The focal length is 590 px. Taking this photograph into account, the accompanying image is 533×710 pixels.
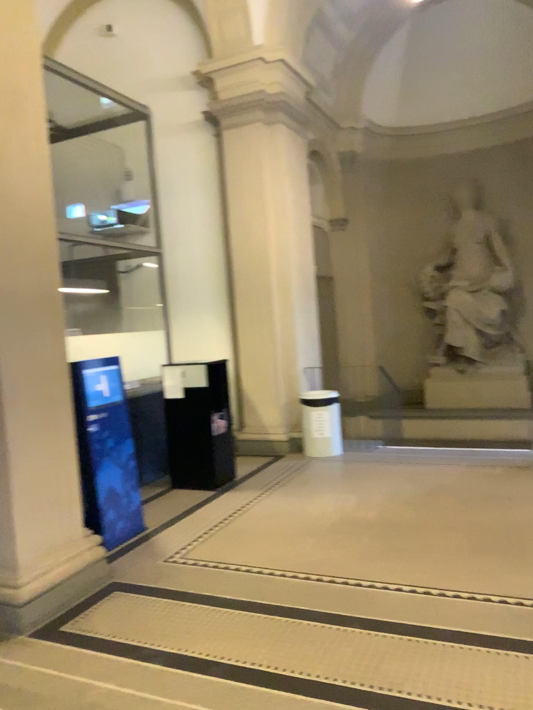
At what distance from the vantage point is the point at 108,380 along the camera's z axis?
441 cm

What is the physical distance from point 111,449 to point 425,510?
2460 millimetres

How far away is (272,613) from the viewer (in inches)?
125

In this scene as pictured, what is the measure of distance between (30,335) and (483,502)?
11.8 ft

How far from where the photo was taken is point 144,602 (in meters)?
3.39

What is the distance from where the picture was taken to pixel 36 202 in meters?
3.51

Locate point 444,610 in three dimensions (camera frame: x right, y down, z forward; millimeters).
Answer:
(932, 1371, 3088)

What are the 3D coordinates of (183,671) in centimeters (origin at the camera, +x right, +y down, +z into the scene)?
(-37, 147, 269)

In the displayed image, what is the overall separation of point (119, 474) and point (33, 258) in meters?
1.79

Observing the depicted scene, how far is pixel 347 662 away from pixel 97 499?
239 centimetres

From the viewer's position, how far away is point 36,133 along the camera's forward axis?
137 inches

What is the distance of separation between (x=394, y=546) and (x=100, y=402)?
2.30m

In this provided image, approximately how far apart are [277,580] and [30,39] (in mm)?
3542

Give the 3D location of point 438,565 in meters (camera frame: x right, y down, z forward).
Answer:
(1.06, 1.34, 3.62)

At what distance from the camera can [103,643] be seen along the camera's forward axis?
2.97 metres

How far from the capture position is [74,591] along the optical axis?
3561 mm

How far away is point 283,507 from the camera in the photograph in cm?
492

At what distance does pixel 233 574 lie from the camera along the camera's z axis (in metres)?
3.69
